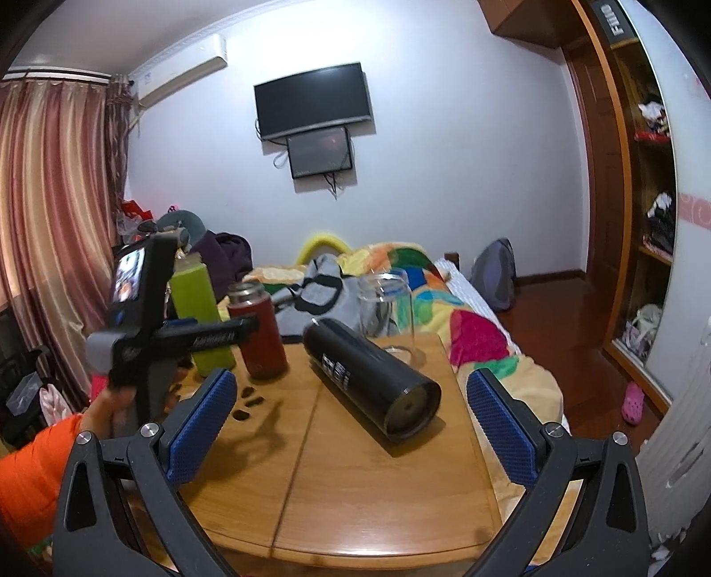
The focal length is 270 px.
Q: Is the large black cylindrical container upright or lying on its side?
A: It is lying on its side.
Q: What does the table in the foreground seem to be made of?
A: The table seems to be made of wood.
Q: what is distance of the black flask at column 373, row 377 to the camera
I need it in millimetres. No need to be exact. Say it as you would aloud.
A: Two hundred thirty-five millimetres
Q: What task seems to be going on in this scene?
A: Someone seems to be using hand-held grippers to handle the containers on the table.
